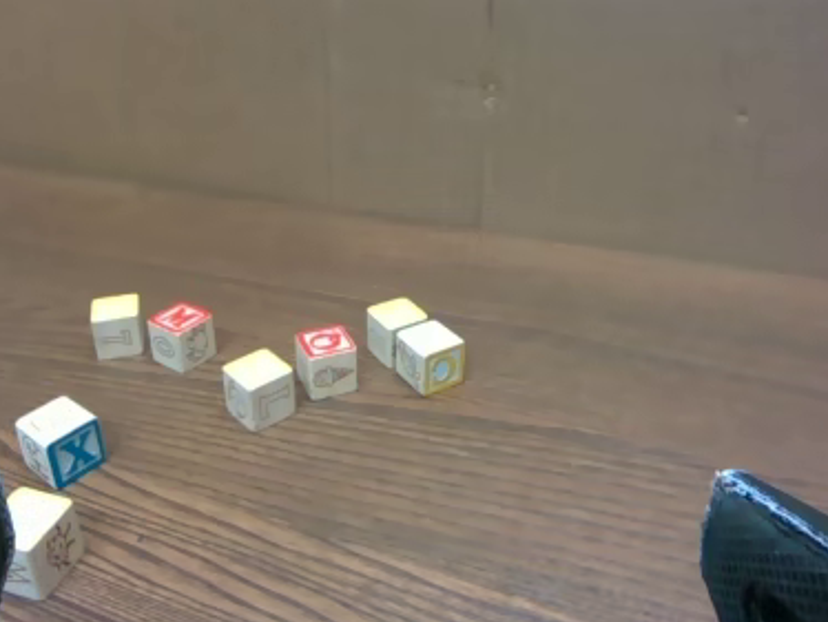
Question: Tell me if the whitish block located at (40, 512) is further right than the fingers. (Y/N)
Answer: N

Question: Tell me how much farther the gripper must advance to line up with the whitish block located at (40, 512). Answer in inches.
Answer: 6.3

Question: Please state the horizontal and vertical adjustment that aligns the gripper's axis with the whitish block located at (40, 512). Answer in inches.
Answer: left by 5.4, down by 6.4

